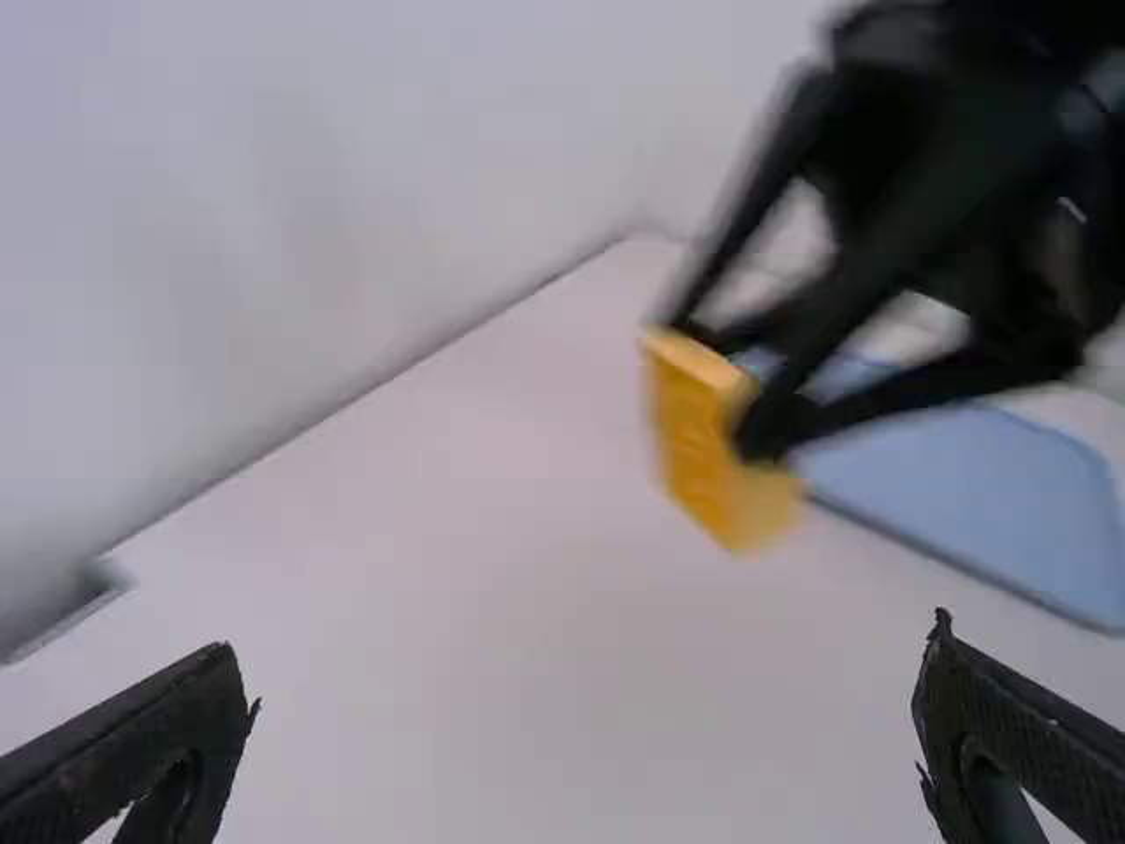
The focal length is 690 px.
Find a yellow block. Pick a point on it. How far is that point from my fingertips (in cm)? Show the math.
Where the fingertips would meet: pixel (581, 677), depth ≈ 9.5 cm
Yellow block: pixel (744, 502), depth ≈ 15.5 cm
Ahead = object depth - fingertip depth = 15.5 - 9.5 = 6.0 cm
Right of the fingertips ≈ 3.7 cm
Down from the fingertips ≈ -1.8 cm
Distance = sqrt(ahead^2 + right^2 + down^2) = sqrt(6.0^2 + 3.7^2 + (-1.8)^2) = 7.3 cm
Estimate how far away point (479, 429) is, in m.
0.541
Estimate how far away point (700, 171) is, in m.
0.905
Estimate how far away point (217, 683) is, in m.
0.088
